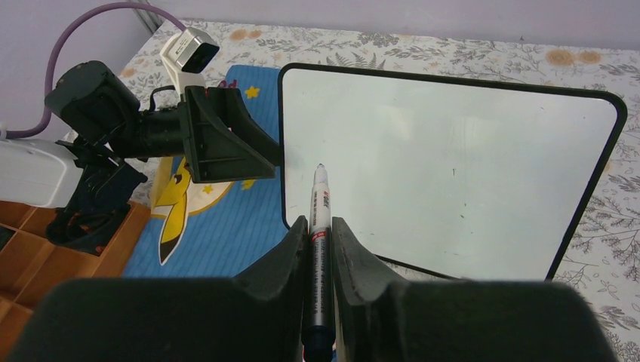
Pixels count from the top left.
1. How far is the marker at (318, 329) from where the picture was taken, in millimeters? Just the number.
90
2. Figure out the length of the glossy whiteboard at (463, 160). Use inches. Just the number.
11.6
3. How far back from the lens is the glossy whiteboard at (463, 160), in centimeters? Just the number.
30.1
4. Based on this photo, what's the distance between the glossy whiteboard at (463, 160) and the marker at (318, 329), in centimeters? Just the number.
25.7
